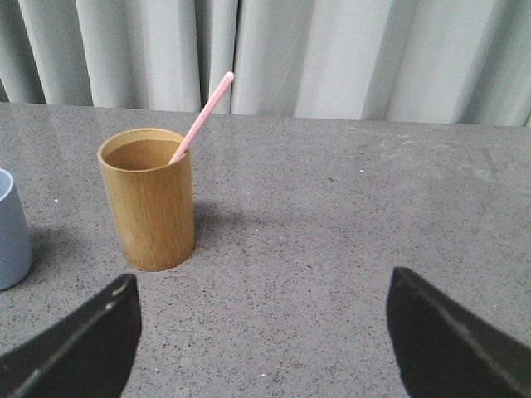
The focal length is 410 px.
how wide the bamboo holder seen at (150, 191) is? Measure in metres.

0.076 m.

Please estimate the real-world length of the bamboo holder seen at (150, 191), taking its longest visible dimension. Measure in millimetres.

145 mm.

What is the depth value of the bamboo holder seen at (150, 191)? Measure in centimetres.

36.3 cm.

